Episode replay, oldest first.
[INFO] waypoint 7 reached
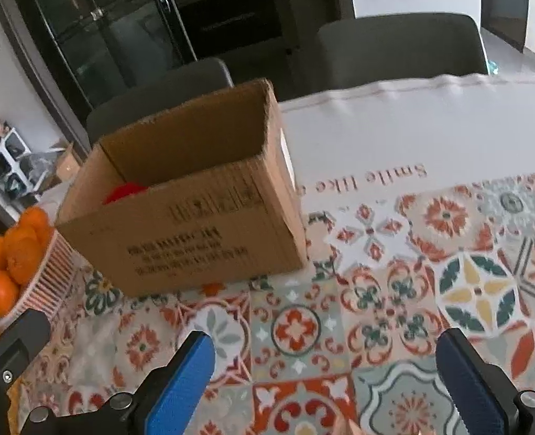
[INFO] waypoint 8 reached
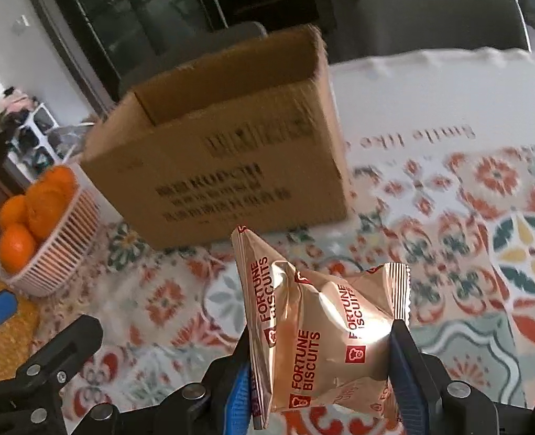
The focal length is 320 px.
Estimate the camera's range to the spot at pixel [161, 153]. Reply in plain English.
Looks like 26cm.
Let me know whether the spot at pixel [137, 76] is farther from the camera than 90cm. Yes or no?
No.
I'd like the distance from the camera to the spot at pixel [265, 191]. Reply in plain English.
About 28cm.
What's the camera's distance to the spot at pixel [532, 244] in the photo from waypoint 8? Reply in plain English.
22cm from the camera.
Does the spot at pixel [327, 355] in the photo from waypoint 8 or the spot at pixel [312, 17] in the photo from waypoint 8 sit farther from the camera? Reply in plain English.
Looks like the spot at pixel [312, 17] in the photo from waypoint 8.
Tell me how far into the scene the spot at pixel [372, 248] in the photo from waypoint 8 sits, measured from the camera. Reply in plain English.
28cm or so.
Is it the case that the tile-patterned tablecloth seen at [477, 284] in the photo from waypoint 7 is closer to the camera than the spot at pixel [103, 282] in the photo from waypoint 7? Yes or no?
Yes.
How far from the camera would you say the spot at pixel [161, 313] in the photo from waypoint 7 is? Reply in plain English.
Depth: 36cm.
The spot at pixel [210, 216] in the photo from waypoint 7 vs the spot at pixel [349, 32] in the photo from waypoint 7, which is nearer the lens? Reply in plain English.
The spot at pixel [210, 216] in the photo from waypoint 7 is nearer.
